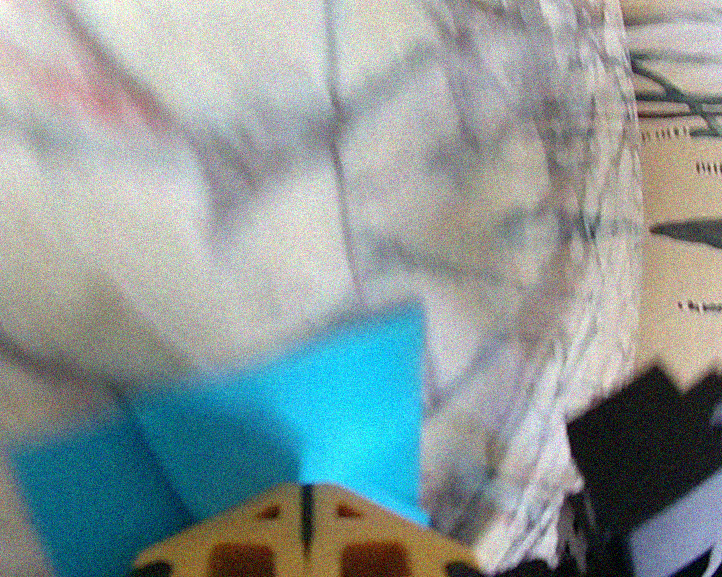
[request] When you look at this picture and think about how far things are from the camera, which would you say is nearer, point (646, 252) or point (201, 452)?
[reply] point (201, 452)
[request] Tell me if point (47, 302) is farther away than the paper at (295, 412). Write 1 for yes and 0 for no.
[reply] 0
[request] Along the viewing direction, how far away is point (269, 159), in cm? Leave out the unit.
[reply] 8.5
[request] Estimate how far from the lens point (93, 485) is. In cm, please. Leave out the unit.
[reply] 6.3
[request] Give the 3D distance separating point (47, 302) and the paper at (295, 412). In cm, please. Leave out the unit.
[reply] 5.3
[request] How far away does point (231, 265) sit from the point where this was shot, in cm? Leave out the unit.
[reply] 8.1
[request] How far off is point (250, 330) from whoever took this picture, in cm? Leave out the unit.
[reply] 8.5
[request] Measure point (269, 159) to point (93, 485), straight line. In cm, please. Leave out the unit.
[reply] 6.2
